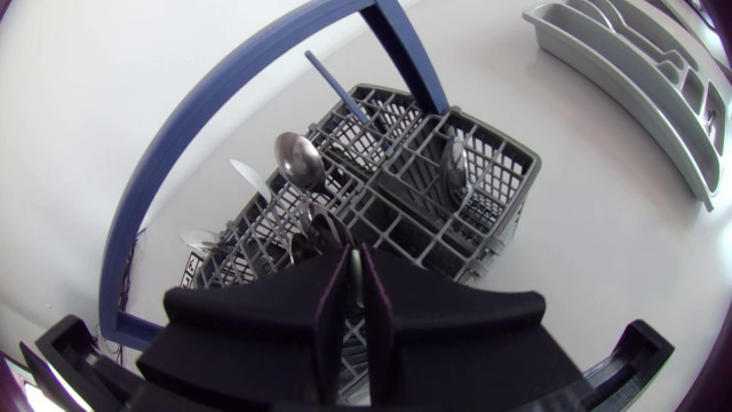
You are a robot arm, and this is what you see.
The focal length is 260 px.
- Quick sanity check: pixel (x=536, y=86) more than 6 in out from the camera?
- Yes.
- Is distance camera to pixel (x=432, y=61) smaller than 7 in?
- No.
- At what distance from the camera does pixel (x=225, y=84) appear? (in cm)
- Around 6.8 cm.
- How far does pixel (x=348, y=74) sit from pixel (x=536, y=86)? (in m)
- Around 0.310 m.
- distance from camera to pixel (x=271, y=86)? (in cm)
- Around 51.5 cm.
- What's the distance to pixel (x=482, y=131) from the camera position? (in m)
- Around 0.125 m.
